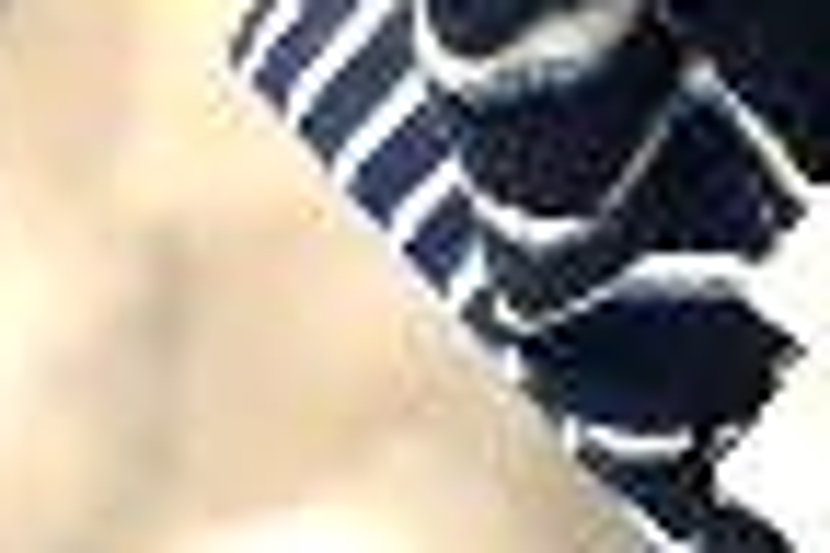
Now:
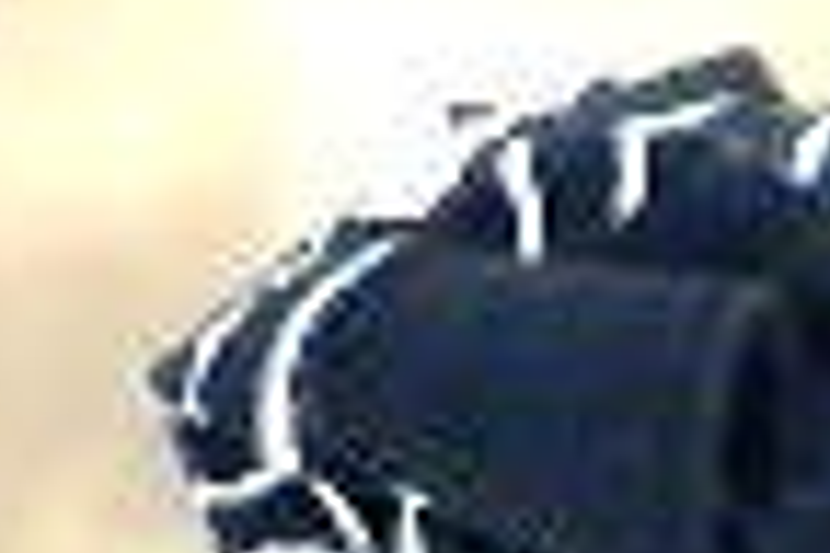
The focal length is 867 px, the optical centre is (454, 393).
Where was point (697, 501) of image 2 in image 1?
moved
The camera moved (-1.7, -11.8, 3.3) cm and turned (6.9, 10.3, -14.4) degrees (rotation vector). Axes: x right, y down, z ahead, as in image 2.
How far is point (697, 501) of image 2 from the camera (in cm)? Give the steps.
In image 1: it moved, so can't triangulate
Estimated depth: about 10.5 cm
